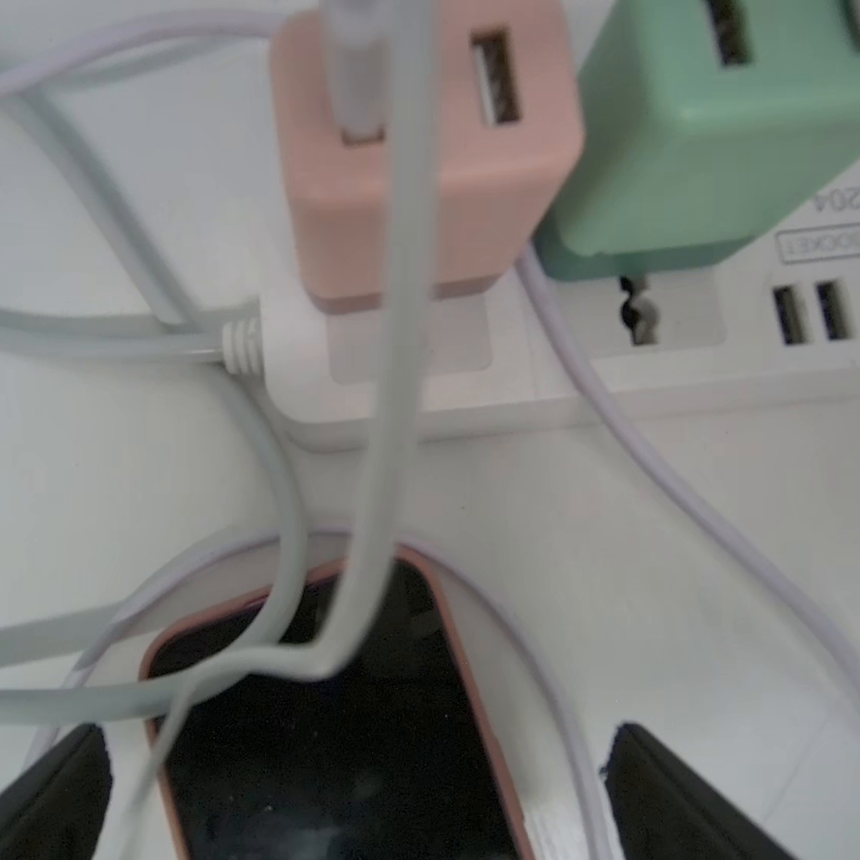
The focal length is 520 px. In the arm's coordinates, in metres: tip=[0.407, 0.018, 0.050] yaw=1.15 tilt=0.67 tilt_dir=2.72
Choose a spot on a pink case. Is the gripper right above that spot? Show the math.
Pink case: pixel (349, 792)
Going straight down, the gripper lands at: (359, 716)
Gap right in the image: about -0.002 m
Gap up in the image: about -0.015 m
Image right, in the arm's axes = (cos(yaw), sin(yaw)) = (cos(1.15), sin(1.15)) = (0.408, 0.913)
Image up, in the arm's axes = (-sin(yaw), cos(yaw)) = (-0.913, 0.408)
Move = gap right * image right + gap up * image up = -0.002 * (0.408, 0.913) + (-0.015) * (-0.913, 0.408) = (0.013, -0.008) m
New position = tip + move = (0.407, 0.018) + (0.013, -0.008) = (0.420, 0.010) m
Length of the move = sqrt(0.013^2 + (-0.008)^2) = 0.015 m
Lined up (within 0.02 m)? 0.015 < 0.02, so yes
